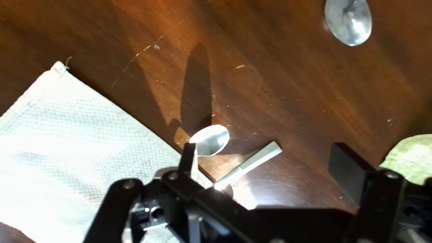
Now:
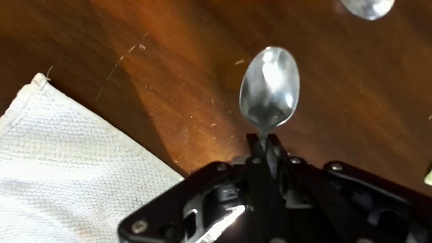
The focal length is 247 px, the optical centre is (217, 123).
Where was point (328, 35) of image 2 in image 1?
[316, 50]
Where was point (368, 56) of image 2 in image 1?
[346, 70]
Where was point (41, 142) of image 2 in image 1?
[57, 121]
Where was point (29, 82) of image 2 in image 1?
[49, 69]
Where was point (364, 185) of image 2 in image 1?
on the gripper
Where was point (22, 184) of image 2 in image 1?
[37, 155]
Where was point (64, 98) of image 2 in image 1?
[81, 85]
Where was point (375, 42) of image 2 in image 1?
[352, 60]
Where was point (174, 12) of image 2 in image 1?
[187, 20]
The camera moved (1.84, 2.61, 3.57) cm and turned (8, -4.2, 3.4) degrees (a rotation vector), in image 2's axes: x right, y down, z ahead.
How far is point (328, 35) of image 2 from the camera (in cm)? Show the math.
Match in image 1: (316, 50)
Lens distortion: small
Without the rotation = (316, 50) rotated by (-8, 4.2, -3.4) degrees = (330, 78)
Shift in y = 78 - 35 = 43 px
Pixels from centre = 78 - 123 = -45 px
Depth = (focal length * move down - pixels from centre * move ahead) / shift = (247 * 2.61 - (-45) * 3.57) / 43 = (644.67 - (-160.65)) / 43 = 805.32 / 43 = 18.7 cm
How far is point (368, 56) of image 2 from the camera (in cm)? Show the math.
Match in image 1: (346, 70)
Lens distortion: small
Without the rotation = (346, 70) rotated by (-8, 4.2, -3.4) degrees = (364, 96)
Shift in y = 96 - 56 = 40 px
Pixels from centre = 96 - 123 = -27 px
Depth = (focal length * move down - pixels from centre * move ahead) / shift = (247 * 2.61 - (-27) * 3.57) / 40 = (644.67 - (-96.39)) / 40 = 741.06 / 40 = 18.5 cm
